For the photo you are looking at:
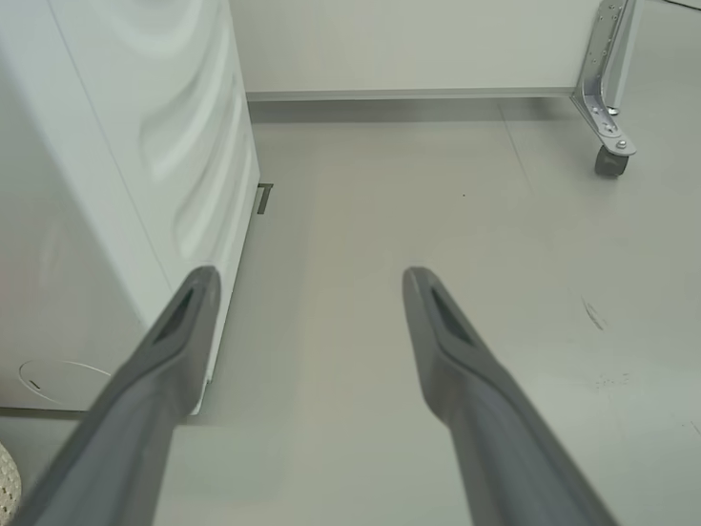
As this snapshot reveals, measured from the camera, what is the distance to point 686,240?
2.318 ft

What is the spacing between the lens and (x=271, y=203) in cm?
75.9

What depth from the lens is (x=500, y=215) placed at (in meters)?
0.744

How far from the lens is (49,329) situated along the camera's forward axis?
0.353 meters

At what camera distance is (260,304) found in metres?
0.611

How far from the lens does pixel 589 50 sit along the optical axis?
810mm

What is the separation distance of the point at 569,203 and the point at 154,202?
63.1 cm

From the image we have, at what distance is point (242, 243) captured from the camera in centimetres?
66.1

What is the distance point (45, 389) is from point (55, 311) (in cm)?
14.2

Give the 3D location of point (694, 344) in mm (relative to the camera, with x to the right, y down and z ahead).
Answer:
(392, 93, 581)

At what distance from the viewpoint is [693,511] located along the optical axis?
0.447 m

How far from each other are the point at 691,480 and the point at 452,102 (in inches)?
29.78

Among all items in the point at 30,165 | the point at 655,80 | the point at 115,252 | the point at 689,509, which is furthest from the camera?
the point at 655,80

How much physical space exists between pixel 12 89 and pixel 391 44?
67.0 cm

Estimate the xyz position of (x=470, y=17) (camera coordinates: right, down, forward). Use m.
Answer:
(0.182, -0.384, 0.762)

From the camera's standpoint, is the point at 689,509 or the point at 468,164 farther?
the point at 468,164

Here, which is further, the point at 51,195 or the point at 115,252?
the point at 115,252

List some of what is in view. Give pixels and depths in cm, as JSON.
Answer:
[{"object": "caster", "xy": [612, 164], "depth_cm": 78.2}]
